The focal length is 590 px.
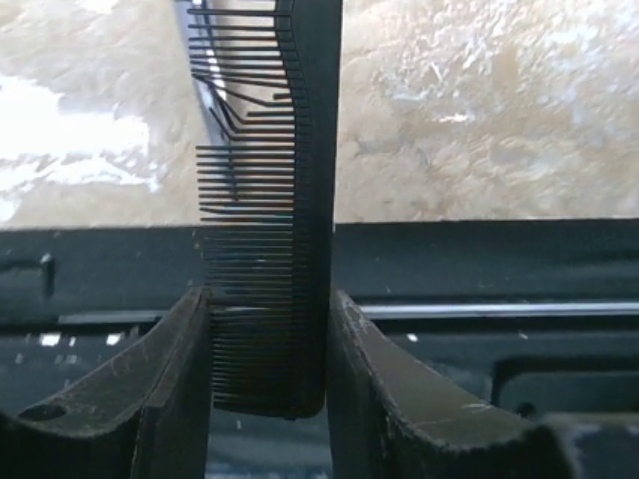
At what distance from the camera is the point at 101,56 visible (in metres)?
0.173

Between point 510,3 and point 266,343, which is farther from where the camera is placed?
point 510,3

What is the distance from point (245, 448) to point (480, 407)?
164mm

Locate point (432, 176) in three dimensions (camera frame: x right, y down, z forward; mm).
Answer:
(36, -20, 191)

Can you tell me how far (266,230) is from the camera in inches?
5.45

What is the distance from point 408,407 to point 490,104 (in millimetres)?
129

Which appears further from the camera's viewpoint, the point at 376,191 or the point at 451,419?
the point at 376,191

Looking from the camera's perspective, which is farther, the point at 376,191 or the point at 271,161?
the point at 376,191

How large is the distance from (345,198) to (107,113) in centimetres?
8.0

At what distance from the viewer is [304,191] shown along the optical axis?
136 millimetres

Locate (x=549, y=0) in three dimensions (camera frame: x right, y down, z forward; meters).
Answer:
(0.065, -0.068, 0.172)

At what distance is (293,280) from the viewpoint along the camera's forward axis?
0.140m

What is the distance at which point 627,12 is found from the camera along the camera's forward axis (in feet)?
0.569

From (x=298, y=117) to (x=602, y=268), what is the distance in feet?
0.428

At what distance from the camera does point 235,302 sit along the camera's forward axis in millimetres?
140

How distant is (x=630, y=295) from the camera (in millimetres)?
211

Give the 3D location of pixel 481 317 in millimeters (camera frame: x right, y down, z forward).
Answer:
(57, 27, 212)

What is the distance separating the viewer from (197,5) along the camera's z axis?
16.8 centimetres

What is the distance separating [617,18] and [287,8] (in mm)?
107

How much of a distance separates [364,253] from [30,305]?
120 mm

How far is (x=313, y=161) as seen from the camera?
135mm

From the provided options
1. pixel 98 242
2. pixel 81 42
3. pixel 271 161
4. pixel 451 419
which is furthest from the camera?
pixel 98 242

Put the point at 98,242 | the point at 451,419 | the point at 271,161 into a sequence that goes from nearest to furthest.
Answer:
the point at 451,419, the point at 271,161, the point at 98,242
